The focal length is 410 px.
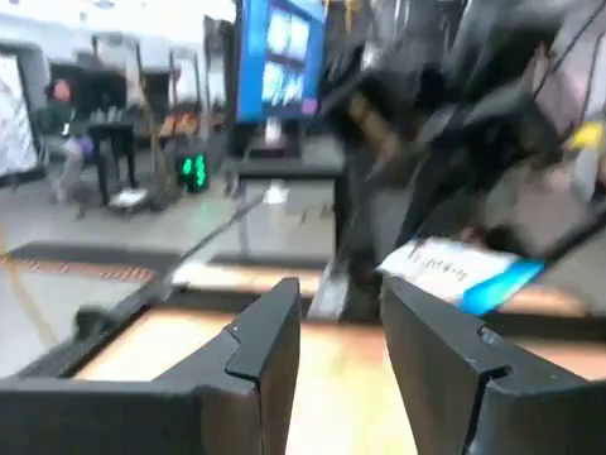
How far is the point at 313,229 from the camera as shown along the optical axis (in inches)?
151.65

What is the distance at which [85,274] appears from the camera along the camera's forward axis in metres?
3.026

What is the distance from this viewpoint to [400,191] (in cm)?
27.5

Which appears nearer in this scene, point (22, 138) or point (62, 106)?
point (62, 106)

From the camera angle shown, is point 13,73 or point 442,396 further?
point 13,73

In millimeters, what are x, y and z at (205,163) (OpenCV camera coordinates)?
(-1290, -840, 5410)

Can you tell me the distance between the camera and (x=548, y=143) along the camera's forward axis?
0.254 m

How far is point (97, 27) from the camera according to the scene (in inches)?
198.73

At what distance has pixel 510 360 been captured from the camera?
0.063m

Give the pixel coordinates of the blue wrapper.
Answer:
(466, 271)

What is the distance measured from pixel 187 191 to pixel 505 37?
17.336 feet

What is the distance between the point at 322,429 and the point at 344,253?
25.3 centimetres

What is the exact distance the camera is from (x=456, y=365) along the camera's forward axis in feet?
0.219

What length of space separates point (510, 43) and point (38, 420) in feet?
1.103

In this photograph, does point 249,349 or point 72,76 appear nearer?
point 249,349

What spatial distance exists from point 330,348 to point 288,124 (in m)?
1.080

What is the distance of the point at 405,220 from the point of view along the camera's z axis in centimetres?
25.4

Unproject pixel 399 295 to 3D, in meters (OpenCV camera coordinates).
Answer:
(0.023, 0.016, 0.096)
